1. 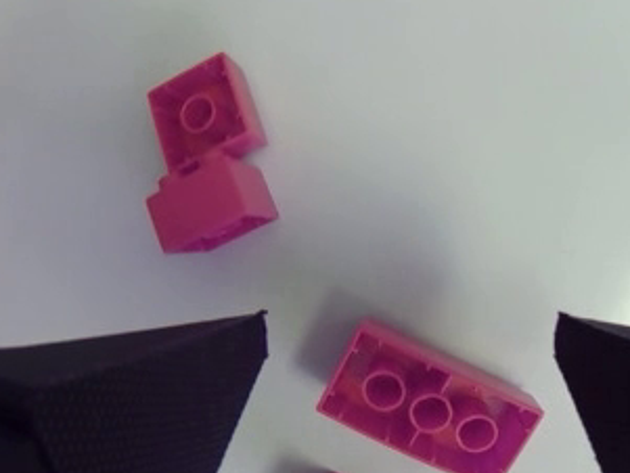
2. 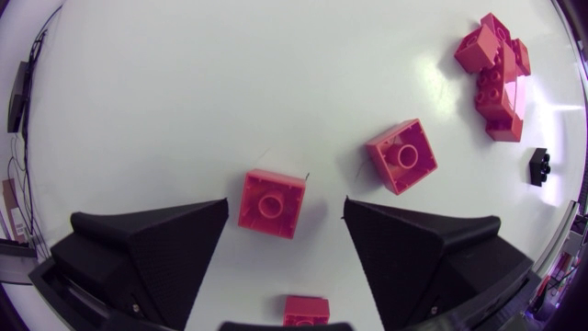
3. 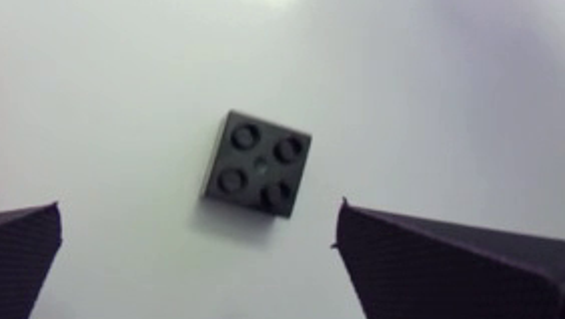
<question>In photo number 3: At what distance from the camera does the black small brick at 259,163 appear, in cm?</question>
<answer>The camera is separated from the black small brick at 259,163 by 15.6 cm.</answer>
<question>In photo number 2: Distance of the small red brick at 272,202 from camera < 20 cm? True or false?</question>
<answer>true</answer>
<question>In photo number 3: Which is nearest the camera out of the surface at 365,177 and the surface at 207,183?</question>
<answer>Out of the surface at 365,177 and the surface at 207,183, closest to the camera is the surface at 207,183.</answer>
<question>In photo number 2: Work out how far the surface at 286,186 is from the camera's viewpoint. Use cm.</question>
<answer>The z-distance from the camera to the surface at 286,186 is 11.3 cm.</answer>
